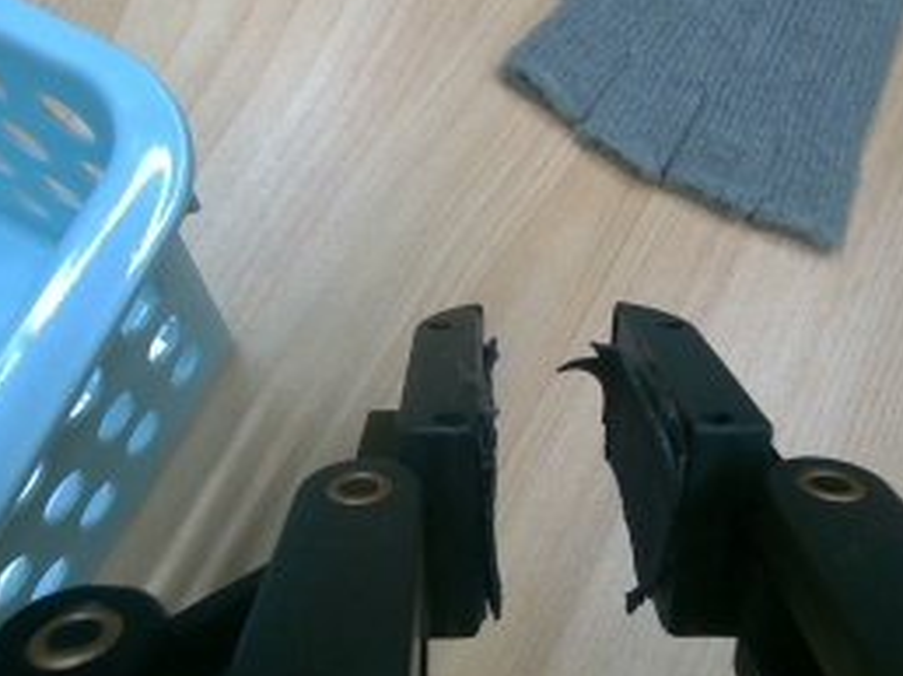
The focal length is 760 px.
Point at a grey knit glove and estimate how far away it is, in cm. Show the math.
Location: (736, 85)
Edges: (547, 19), (874, 109)
Size in the image = √((874 - 547)² + (109 - 19)²) = 339 px
Physical size ≈ 9.1 cm
Depth = focal length · physical size / size in the image = 760 · 9.1 / 339 = 20.4 cm
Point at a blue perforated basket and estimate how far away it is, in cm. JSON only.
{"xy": [124, 190], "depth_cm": 8.8}
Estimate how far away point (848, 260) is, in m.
0.19
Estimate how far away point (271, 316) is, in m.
0.17
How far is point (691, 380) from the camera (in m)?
0.09
